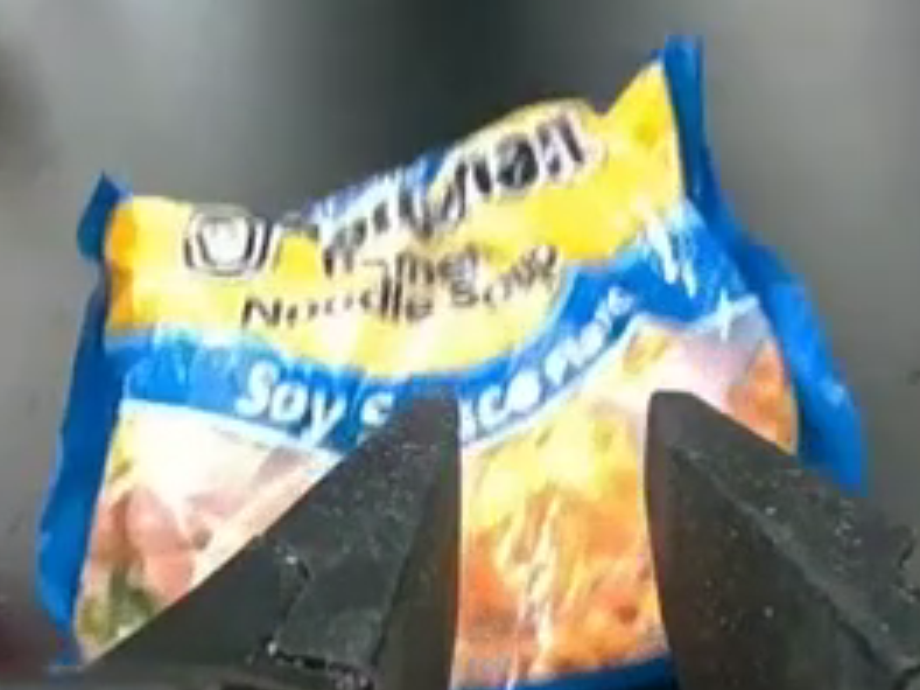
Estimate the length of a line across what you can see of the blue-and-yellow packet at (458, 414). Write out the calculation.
Physical span: about 13.5 cm
Endpoints: (44, 517), (815, 327)
Span in pixels = sqrt((815 - 44)^2 + (517 - 327)^2) = 794 px
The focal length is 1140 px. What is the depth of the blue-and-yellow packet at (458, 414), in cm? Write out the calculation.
Depth = focal length * physical span / span in pixels = 1140 * 13.5 / 794 = 19.4 cm
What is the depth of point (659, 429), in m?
0.098
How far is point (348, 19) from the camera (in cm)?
33.5
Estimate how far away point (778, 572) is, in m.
0.073
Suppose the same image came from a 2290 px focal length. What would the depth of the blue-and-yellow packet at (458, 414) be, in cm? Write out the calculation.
Depth = focal length * physical span / span in pixels = 2290 * 13.5 / 794 = 38.9 cm
